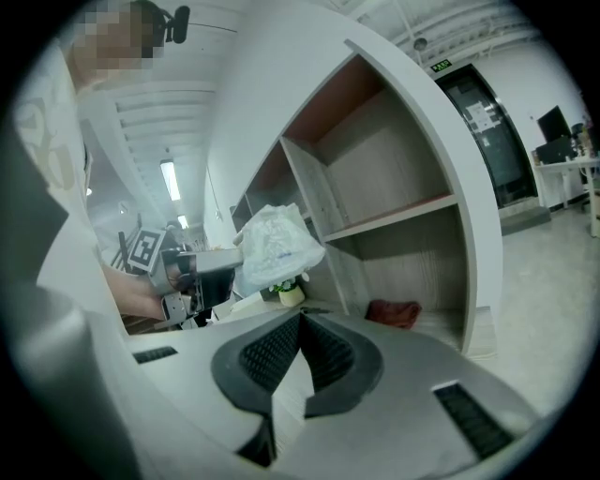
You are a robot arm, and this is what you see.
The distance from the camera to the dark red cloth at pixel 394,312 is 0.301 metres.
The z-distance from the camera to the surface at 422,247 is 0.264 metres.
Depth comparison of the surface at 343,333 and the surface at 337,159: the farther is the surface at 337,159.
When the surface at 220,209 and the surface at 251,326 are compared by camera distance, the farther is the surface at 220,209.
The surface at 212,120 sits 1.158 metres from the camera.
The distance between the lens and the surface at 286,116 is 0.445 metres.
